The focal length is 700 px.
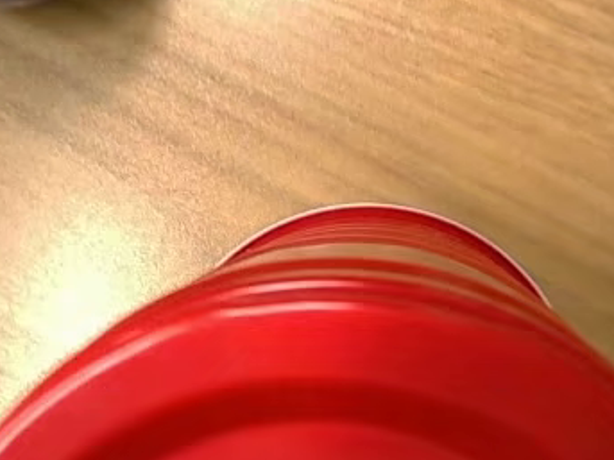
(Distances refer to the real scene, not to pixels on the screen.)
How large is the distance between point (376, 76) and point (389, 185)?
0.082 feet

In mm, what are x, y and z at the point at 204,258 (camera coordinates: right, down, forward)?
(-23, 7, 162)

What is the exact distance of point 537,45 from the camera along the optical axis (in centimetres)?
15.7

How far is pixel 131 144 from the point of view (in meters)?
0.17

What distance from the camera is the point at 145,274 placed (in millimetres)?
164

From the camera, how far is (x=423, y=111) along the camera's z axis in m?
0.16

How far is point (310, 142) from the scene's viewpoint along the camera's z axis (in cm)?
16.2

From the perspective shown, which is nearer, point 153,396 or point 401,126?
point 153,396

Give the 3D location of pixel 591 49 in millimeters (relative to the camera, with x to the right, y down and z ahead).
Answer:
(63, -40, 155)

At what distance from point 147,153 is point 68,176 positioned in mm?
20

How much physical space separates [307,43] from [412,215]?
0.05m

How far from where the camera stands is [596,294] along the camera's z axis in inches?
5.94

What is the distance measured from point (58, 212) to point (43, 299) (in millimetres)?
21

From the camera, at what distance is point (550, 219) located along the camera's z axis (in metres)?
0.15

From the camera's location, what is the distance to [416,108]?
159 millimetres

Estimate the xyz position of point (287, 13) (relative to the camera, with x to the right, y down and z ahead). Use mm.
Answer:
(-4, -49, 165)

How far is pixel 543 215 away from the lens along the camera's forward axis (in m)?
0.15

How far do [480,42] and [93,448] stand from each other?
134 mm

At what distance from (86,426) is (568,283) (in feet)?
0.41

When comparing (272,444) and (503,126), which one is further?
(503,126)
